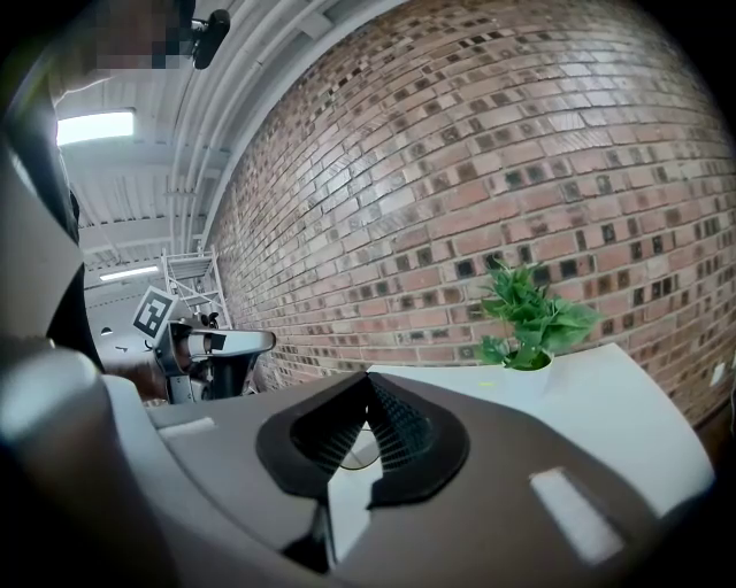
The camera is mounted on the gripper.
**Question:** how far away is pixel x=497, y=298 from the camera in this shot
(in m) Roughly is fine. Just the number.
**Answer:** 0.39

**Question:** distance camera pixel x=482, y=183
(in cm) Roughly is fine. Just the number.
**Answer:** 35

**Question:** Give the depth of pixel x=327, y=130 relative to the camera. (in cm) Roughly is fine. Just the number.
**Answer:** 56

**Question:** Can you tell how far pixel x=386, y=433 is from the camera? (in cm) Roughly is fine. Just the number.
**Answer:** 8

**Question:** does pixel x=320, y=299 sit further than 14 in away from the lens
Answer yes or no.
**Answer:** yes

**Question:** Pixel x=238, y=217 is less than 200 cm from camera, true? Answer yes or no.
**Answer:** yes

